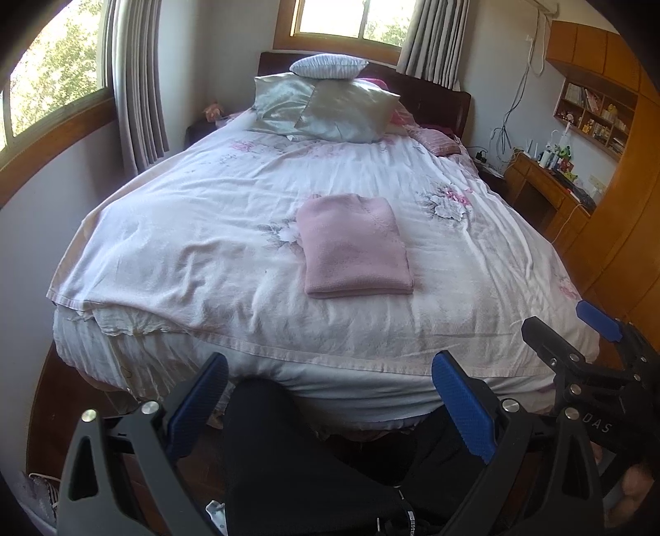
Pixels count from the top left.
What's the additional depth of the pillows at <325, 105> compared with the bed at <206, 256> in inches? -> 21.8 inches
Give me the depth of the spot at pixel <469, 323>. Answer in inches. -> 18.3 inches
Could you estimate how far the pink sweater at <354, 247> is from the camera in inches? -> 19.1 inches
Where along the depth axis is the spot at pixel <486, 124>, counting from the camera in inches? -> 68.9 inches
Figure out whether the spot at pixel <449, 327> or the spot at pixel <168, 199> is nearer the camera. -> the spot at pixel <449, 327>
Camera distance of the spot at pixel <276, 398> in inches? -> 15.2 inches
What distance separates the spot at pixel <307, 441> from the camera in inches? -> 13.0 inches
